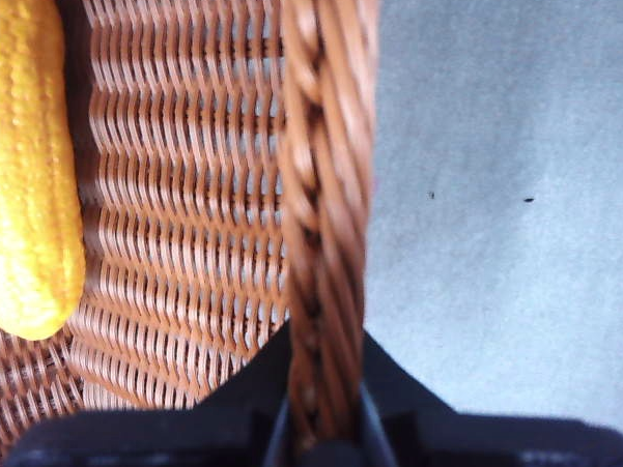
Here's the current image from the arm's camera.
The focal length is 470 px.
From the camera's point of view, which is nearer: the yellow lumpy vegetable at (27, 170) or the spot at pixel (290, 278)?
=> the spot at pixel (290, 278)
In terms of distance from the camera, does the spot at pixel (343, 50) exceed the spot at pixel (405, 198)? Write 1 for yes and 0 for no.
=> 0
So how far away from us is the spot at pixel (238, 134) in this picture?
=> 174 millimeters
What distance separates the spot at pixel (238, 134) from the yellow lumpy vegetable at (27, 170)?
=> 92 millimeters
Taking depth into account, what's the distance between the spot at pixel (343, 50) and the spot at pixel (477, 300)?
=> 241 millimeters
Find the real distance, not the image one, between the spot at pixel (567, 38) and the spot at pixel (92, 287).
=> 275 millimeters
